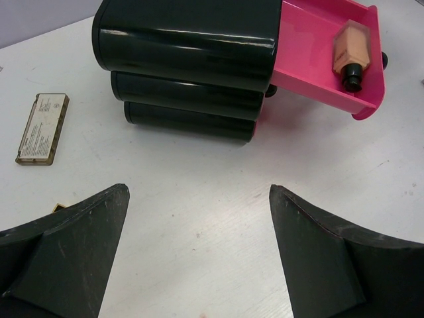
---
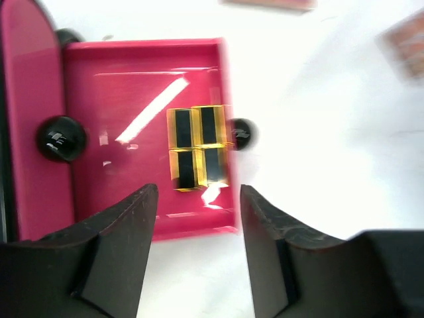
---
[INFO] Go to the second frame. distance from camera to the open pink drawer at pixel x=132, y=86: 29.3 cm.
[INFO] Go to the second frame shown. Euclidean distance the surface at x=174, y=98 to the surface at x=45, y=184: 16.3 cm.
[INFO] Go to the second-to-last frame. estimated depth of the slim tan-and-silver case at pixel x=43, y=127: 41.1 cm.
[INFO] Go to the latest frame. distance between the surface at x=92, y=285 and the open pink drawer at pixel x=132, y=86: 26.3 cm.
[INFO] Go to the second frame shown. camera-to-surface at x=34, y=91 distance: 19.0 cm.
